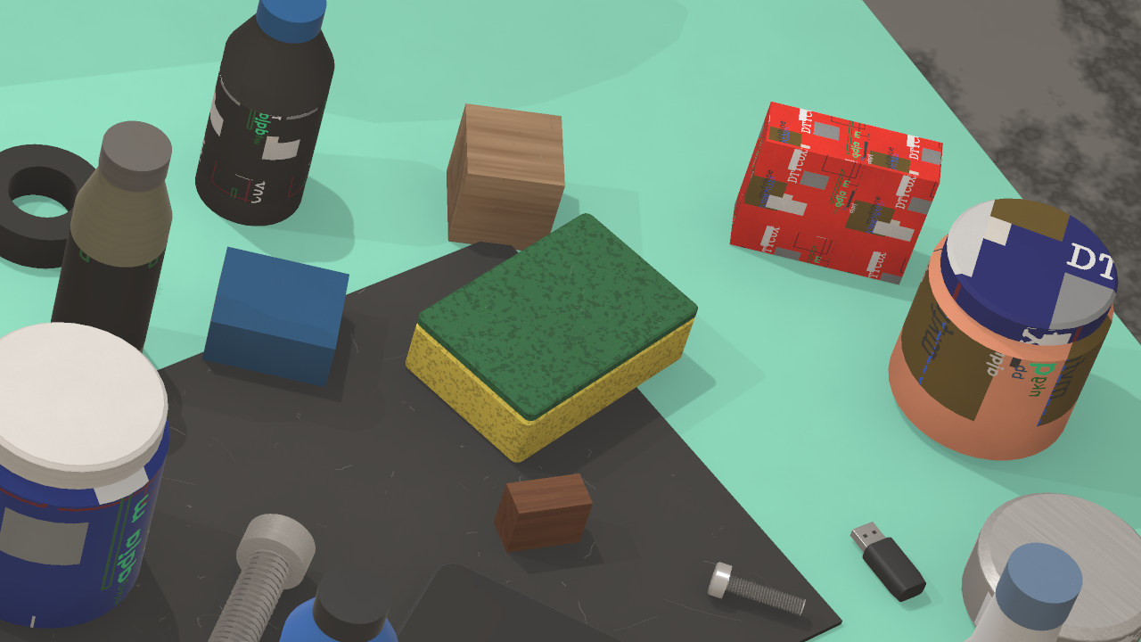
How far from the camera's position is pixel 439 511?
2.001 meters

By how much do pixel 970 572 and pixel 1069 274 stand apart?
0.145 meters

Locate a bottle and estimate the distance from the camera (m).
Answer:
[266,113], 2.045 m

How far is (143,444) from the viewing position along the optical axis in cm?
184.9

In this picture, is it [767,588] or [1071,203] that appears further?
[1071,203]

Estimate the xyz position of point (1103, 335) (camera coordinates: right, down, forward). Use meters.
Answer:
(0.243, 0.007, 2.062)

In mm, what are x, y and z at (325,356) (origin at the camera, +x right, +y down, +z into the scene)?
(-109, 16, 2022)

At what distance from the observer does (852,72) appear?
226.0cm

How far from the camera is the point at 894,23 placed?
3.601 meters

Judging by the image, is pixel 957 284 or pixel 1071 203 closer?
pixel 957 284

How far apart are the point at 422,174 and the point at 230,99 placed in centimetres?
13.0

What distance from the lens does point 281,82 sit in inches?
80.11

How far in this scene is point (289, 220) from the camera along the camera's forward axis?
2106 millimetres

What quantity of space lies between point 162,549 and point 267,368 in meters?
0.118

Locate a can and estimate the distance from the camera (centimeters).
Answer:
(1086,542), 203.0 centimeters

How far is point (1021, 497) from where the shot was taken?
80.42 inches

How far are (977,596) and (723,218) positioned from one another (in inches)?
10.03

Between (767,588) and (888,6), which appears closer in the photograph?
(767,588)

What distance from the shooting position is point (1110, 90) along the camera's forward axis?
360.3 cm
